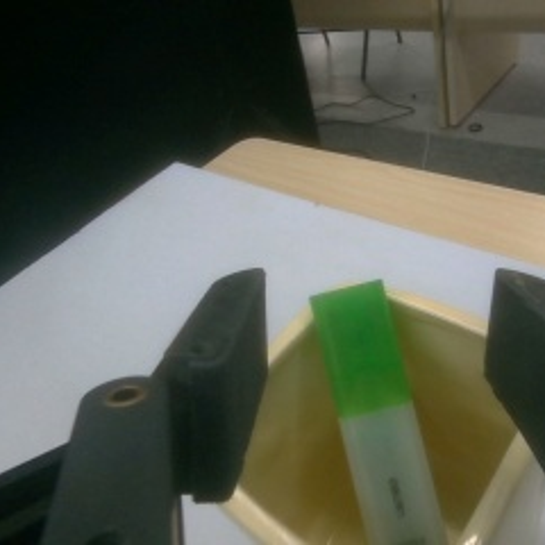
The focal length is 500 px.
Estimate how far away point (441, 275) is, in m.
0.32
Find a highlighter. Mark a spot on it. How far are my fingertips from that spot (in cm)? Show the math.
Where the fingertips would meet: pixel (371, 301), depth ~ 11.2 cm
Highlighter: pixel (353, 309), depth ~ 15.3 cm
Ahead = object depth - fingertip depth = 15.3 - 11.2 = 4.1 cm
Right of the fingertips ~ -0.3 cm
Down from the fingertips ~ 0.5 cm
Straight-line distance = sqrt(ahead**2 + right**2 + down**2) = sqrt(4.1**2 + (-0.3)**2 + 0.5**2) = 4.1 cm
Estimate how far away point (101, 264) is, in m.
0.41
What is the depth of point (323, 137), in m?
1.93
